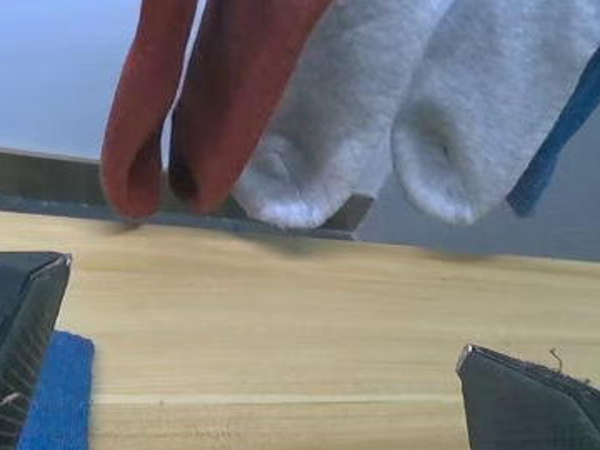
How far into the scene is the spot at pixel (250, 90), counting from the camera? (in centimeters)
32.5 centimeters
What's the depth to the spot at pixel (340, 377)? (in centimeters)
34.5 centimeters
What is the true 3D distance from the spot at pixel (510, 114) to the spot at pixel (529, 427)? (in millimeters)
328 millimeters
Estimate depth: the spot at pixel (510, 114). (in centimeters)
39.1 centimeters
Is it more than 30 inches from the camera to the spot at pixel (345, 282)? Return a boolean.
false
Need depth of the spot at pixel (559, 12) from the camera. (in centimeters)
36.6 centimeters
